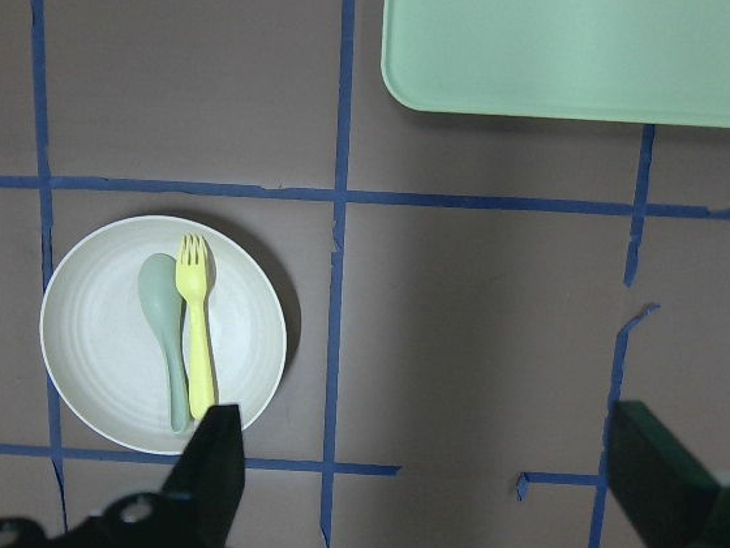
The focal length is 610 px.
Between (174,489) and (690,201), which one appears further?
(690,201)

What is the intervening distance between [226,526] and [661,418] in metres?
0.475

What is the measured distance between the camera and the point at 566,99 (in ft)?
1.503

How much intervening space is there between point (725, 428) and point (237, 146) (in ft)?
1.532

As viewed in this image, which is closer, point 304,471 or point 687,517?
point 687,517

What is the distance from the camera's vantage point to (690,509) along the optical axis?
106 mm

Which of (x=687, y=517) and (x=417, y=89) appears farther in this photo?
(x=417, y=89)

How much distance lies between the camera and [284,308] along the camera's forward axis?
1.662ft

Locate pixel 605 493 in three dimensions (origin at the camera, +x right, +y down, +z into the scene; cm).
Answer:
(20.9, 19.1, 52.5)

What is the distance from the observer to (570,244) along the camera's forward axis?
483 millimetres

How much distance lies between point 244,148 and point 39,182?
0.168 metres

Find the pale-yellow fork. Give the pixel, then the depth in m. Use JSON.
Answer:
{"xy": [196, 325], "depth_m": 0.494}

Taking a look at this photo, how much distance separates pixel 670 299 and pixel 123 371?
457mm

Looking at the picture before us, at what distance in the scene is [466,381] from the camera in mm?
509

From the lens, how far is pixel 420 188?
47.9 centimetres

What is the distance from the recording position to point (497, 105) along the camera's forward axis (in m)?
0.461

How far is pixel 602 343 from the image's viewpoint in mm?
498

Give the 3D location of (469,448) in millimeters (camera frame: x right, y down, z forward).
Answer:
(90, 149, 521)
